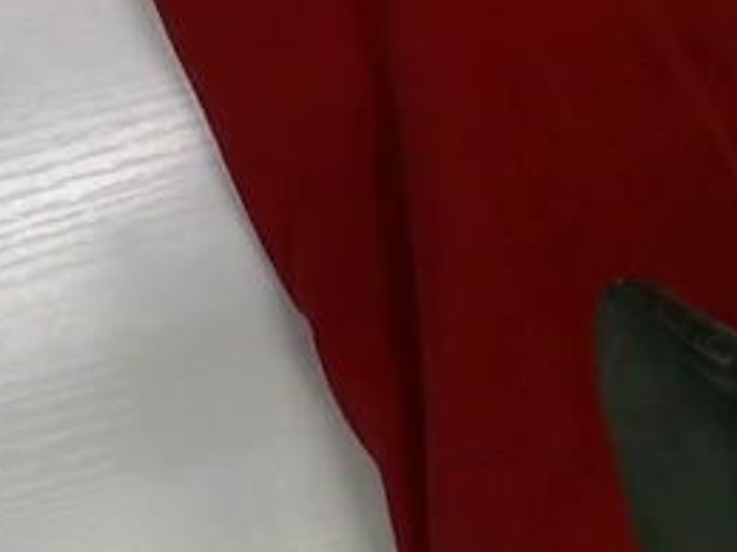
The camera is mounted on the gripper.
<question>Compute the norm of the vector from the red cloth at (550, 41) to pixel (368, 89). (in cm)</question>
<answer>It's about 5.2 centimeters.</answer>
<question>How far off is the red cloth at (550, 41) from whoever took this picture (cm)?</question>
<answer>Depth: 29.8 centimeters.</answer>
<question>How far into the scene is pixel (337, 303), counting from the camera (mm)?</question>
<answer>Its depth is about 297 millimeters.</answer>
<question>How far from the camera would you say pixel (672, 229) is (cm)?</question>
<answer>30.9 centimeters from the camera.</answer>
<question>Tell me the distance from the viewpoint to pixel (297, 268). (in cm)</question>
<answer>That's 29.5 centimeters.</answer>
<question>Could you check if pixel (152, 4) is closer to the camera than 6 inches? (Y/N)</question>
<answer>N.</answer>
